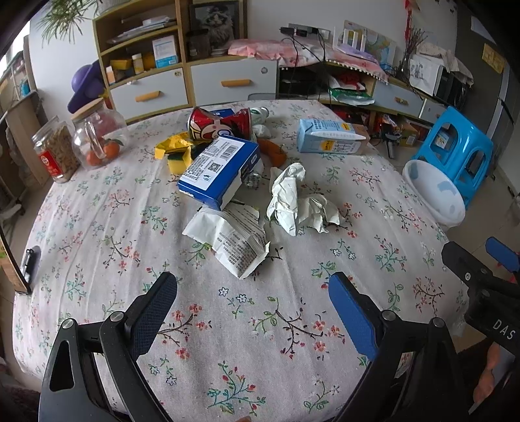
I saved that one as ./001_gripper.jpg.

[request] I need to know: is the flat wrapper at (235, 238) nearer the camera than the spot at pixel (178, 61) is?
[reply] Yes
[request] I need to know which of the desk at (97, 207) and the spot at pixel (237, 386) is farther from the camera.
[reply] The desk at (97, 207)
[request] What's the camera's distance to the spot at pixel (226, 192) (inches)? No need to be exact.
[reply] 8 in
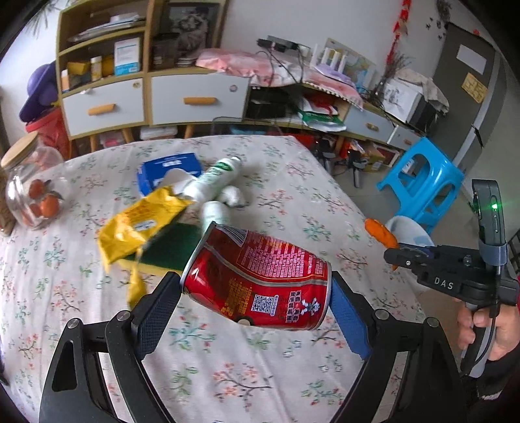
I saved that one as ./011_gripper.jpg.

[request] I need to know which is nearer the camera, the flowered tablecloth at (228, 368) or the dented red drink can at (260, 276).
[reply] The dented red drink can
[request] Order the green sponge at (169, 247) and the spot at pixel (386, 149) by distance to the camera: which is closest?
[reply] The green sponge at (169, 247)
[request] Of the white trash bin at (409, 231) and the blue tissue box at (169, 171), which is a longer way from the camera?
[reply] The white trash bin
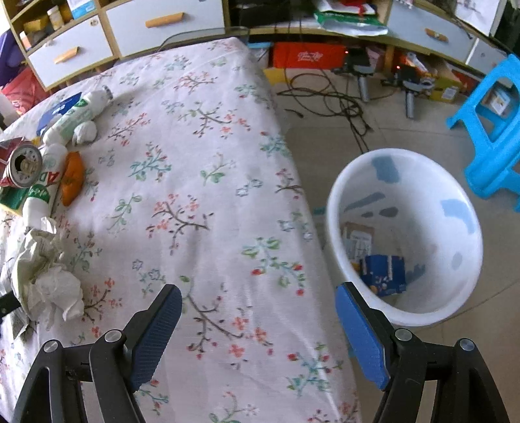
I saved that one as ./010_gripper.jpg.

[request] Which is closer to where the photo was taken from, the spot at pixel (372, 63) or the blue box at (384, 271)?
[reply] The blue box at (384, 271)
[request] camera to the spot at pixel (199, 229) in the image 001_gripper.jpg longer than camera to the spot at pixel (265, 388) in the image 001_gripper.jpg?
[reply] Yes
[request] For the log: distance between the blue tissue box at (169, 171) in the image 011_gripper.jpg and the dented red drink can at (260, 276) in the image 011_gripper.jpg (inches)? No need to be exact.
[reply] 10 in
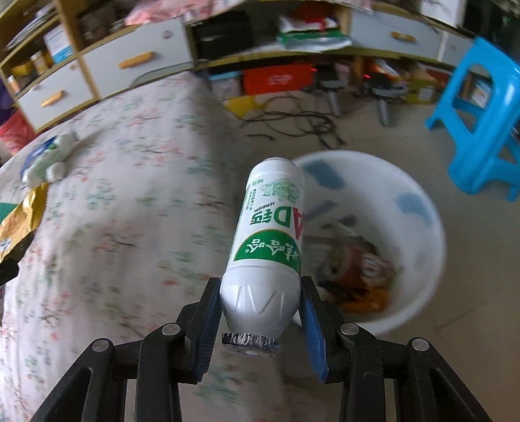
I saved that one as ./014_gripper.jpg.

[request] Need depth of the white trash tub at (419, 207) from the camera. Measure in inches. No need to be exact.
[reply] 8 in
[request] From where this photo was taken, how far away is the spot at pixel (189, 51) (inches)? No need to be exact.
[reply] 23 in
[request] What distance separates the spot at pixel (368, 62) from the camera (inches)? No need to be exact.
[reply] 28 in
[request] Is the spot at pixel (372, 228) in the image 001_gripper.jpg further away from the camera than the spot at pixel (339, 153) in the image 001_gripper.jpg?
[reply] No
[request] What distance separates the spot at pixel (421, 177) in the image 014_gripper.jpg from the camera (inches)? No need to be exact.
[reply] 23 in
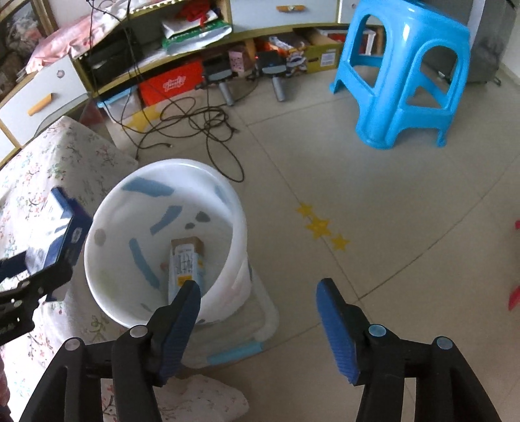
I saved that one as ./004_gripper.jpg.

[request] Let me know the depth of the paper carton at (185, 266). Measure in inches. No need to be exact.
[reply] 13 in
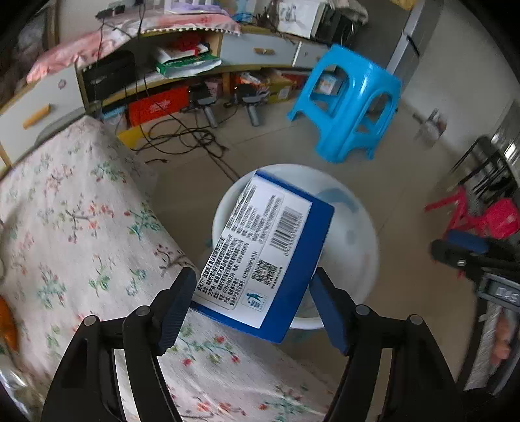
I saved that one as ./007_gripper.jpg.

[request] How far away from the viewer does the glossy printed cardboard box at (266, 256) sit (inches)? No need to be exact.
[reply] 4 in
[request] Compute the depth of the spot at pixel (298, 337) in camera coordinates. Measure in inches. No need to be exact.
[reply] 13 in
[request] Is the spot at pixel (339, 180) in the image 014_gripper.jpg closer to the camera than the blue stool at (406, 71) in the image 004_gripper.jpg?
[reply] Yes
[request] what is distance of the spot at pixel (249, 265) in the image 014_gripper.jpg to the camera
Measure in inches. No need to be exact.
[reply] 4 in
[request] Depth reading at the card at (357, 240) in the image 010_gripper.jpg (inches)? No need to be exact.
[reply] 13 in
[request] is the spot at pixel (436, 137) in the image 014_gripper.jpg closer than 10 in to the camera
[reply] No
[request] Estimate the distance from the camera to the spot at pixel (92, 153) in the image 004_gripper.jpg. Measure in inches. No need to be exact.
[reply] 14 in
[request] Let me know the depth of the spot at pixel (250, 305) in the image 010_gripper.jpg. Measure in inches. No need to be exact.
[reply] 6 in
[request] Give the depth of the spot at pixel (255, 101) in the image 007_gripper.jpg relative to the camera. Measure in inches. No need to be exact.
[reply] 31 in
